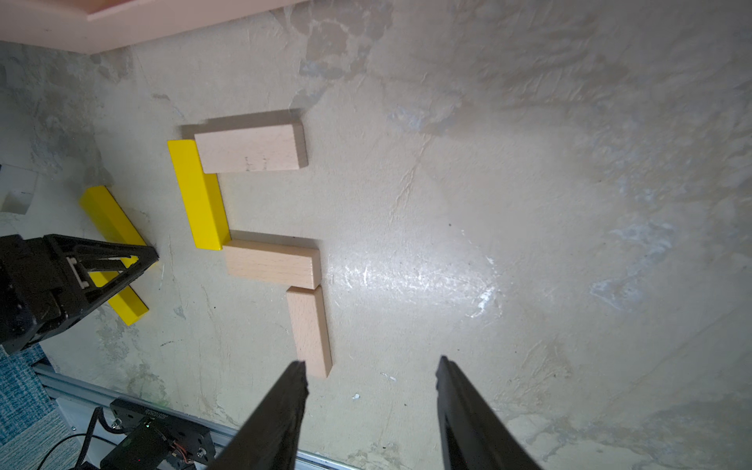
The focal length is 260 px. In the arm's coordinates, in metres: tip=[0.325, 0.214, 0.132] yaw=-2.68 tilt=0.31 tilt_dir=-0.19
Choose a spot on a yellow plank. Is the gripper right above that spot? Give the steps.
Yellow plank: pixel (199, 187)
Where the gripper would land: (411, 259)
Error right in the image ≈ -0.181 m
Error up in the image ≈ 0.047 m
Image right, in the arm's axes = (cos(yaw), sin(yaw)) = (cos(-2.68), sin(-2.68)) = (-0.895, -0.445)
Image up, in the arm's axes = (-sin(yaw), cos(yaw)) = (0.445, -0.895)
Move = error right · image right + error up · image up = -0.181 · (-0.895, -0.445) + 0.047 · (0.445, -0.895) = (0.183, 0.038) m
Goal = tip + move = (0.325, 0.214) + (0.183, 0.038) = (0.508, 0.252) m
Length of the move = √(0.183² + 0.038²) = 0.187 m
Lined up (within 0.02 m)? 0.187 ≥ 0.02, so no
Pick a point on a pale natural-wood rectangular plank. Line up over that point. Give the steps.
Pale natural-wood rectangular plank: pixel (254, 149)
Where the gripper would land: (411, 259)
Error right in the image ≈ -0.118 m
Error up in the image ≈ 0.077 m
Image right, in the arm's axes = (cos(yaw), sin(yaw)) = (cos(-2.68), sin(-2.68)) = (-0.895, -0.445)
Image up, in the arm's axes = (-sin(yaw), cos(yaw)) = (0.445, -0.895)
Move = error right · image right + error up · image up = -0.118 · (-0.895, -0.445) + 0.077 · (0.445, -0.895) = (0.140, -0.016) m
Goal = tip + move = (0.325, 0.214) + (0.140, -0.016) = (0.465, 0.198) m
Length of the move = √(0.140² + (-0.016)²) = 0.141 m
Lined up to begin with (within 0.02 m)? 0.141 ≥ 0.02, so no
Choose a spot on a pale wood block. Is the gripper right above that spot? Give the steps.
Pale wood block: pixel (262, 261)
Where the gripper would land: (411, 259)
Error right in the image ≈ -0.129 m
Error up in the image ≈ -0.012 m
Image right, in the arm's axes = (cos(yaw), sin(yaw)) = (cos(-2.68), sin(-2.68)) = (-0.895, -0.445)
Image up, in the arm's axes = (-sin(yaw), cos(yaw)) = (0.445, -0.895)
Move = error right · image right + error up · image up = -0.129 · (-0.895, -0.445) + (-0.012) · (0.445, -0.895) = (0.110, 0.068) m
Goal = tip + move = (0.325, 0.214) + (0.110, 0.068) = (0.435, 0.282) m
Length of the move = √(0.110² + 0.068²) = 0.129 m
Lined up (within 0.02 m)? 0.129 ≥ 0.02, so no
